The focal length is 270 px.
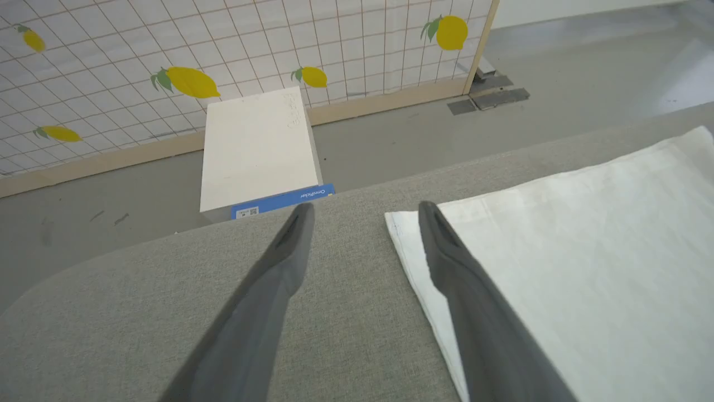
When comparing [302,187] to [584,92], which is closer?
[302,187]

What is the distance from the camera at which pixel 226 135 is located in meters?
0.601

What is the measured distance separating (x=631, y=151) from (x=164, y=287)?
454mm

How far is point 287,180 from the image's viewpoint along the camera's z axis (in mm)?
529

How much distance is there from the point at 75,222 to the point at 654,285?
1.082m

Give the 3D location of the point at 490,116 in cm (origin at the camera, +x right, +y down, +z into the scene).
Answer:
(38.8, -21.8, 78.1)

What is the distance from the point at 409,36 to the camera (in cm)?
62.4

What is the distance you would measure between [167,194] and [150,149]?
0.443ft

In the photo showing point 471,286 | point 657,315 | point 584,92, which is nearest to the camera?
point 471,286

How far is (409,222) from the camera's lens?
0.740ft

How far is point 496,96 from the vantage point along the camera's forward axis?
815 millimetres

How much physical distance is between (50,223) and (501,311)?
41.85 inches

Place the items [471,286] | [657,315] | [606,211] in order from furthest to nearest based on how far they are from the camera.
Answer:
[606,211] > [657,315] > [471,286]

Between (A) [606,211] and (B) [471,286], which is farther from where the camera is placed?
(A) [606,211]

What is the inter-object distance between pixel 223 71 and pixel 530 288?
0.664 metres

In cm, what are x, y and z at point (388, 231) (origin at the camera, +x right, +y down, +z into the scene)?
(2.8, 3.3, 23.1)

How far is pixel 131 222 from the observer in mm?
678

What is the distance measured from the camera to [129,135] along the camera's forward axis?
2.188 ft

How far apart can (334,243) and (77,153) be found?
0.837m

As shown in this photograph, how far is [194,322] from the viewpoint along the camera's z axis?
0.205 meters

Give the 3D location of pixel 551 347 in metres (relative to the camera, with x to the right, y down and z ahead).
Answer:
(0.128, 0.102, 0.173)

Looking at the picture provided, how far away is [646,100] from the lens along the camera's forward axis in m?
0.781

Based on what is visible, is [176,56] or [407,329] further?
[176,56]
